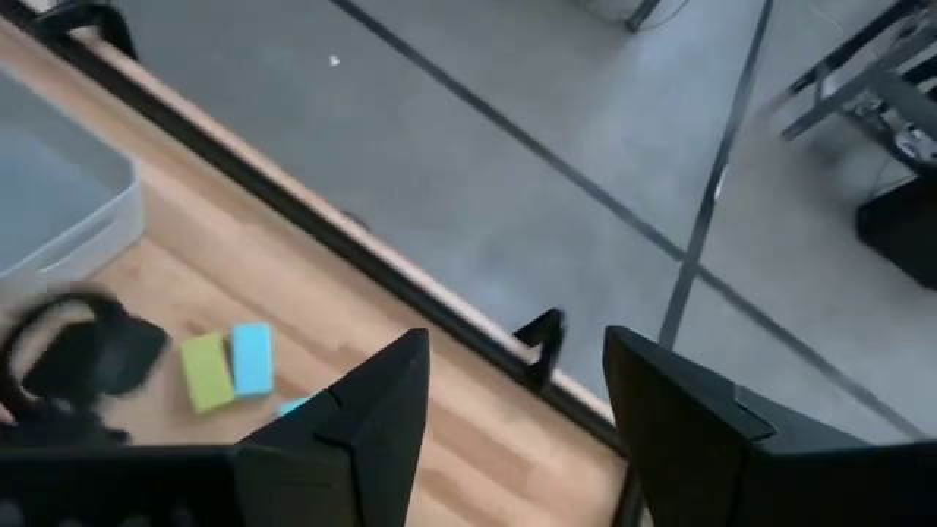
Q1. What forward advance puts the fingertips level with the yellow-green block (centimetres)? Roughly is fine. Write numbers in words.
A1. Twenty-four centimetres

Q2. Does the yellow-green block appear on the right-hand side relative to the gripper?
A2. No

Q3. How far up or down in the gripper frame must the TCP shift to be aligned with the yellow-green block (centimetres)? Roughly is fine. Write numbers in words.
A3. Down by sixteen centimetres

